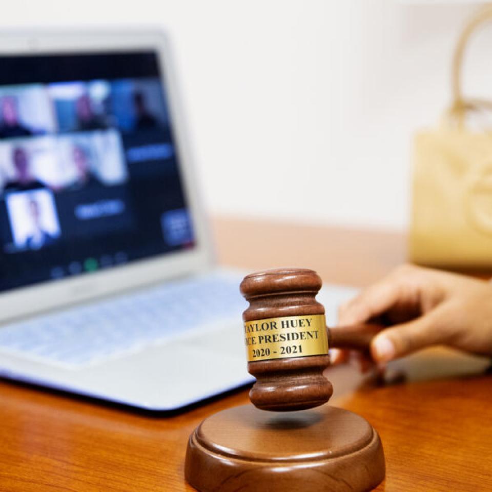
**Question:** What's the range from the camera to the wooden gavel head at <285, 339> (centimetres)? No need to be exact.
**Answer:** 68 cm

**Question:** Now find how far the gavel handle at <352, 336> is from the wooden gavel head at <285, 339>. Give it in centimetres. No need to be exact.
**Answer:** 16 cm

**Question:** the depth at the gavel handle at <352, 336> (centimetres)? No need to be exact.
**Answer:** 84 cm

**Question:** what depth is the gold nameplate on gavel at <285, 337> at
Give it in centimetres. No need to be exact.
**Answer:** 68 cm

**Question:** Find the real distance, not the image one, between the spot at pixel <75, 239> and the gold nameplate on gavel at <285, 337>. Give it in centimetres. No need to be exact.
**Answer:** 45 cm

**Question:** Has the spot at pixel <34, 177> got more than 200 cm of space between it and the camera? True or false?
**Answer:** false

